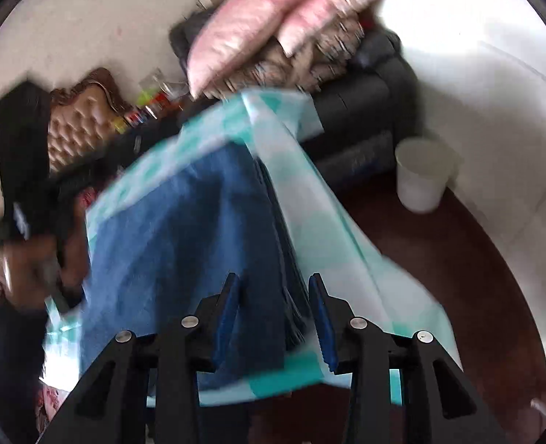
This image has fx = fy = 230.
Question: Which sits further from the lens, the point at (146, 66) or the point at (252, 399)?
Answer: the point at (146, 66)

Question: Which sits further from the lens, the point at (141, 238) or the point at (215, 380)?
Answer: the point at (141, 238)

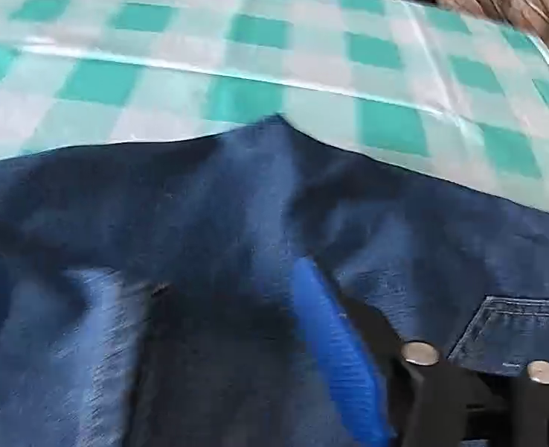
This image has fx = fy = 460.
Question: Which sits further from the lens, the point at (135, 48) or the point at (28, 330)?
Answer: the point at (135, 48)

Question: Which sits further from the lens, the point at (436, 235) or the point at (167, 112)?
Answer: the point at (167, 112)

